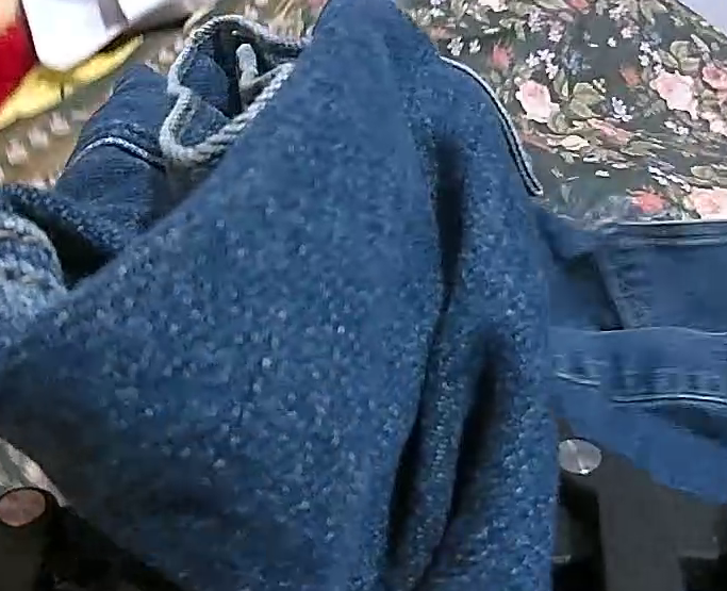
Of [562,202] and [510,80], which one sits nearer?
[562,202]

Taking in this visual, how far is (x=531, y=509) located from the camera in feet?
0.227

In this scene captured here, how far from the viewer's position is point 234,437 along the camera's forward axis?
0.055 meters

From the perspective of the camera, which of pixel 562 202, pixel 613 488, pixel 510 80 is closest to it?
pixel 613 488

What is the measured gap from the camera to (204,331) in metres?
0.055

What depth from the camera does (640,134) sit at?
1.719 feet

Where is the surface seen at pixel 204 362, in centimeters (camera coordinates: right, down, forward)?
(-1.3, 0.6, 5.4)

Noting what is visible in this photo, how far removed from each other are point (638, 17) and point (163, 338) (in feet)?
2.254

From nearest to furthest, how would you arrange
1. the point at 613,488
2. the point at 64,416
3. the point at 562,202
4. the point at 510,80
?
the point at 64,416 < the point at 613,488 < the point at 562,202 < the point at 510,80

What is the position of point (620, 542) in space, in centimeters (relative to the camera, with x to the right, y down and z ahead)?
(2.8, 2.9, 6.6)

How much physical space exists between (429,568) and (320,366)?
0.087ft

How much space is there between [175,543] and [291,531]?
0.036 feet

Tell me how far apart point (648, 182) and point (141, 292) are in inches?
15.28

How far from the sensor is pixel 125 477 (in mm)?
53

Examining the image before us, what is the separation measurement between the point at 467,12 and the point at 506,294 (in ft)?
1.707

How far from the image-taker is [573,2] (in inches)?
22.45

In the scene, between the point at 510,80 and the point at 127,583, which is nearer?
the point at 127,583

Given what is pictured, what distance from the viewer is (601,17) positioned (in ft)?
1.896

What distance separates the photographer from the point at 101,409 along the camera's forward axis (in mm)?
50

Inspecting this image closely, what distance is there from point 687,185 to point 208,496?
1.328 ft

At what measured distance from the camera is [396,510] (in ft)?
0.232

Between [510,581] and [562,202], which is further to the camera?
[562,202]

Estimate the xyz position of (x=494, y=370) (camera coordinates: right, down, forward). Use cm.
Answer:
(1.5, 0.9, 7.6)
